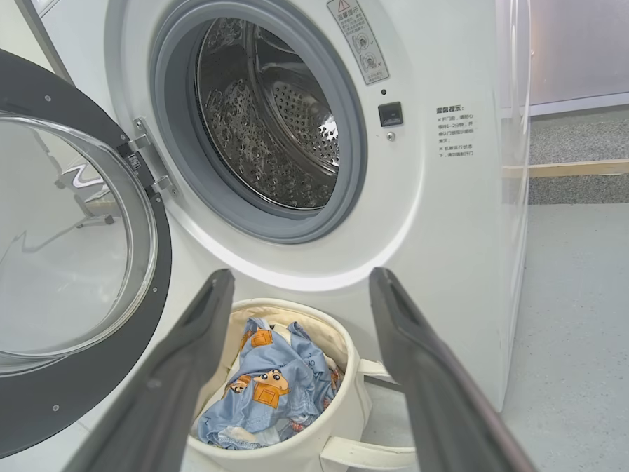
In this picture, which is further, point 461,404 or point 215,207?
point 215,207

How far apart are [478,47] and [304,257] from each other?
0.358 m

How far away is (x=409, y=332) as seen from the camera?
7.6cm

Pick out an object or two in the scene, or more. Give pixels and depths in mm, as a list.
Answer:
- basket [346,398]: 400 mm
- clothes [267,390]: 433 mm

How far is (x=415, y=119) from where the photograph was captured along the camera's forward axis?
1.074 feet

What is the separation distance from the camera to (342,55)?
0.330 meters

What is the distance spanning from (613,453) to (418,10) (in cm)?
58.6

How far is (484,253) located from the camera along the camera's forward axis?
363 mm

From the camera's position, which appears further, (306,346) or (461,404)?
(306,346)

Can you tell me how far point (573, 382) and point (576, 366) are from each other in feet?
0.103

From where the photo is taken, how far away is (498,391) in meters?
0.474

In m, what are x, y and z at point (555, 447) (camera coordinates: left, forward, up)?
(-0.329, 0.476, -0.289)

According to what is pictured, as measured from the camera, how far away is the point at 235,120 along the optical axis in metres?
0.619

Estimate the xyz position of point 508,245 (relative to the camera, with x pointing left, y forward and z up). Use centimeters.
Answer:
(-20.9, 37.8, -1.0)

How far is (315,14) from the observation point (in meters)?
0.318

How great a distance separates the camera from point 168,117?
50.0cm

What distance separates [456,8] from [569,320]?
1.996 ft

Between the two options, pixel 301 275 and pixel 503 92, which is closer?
pixel 503 92
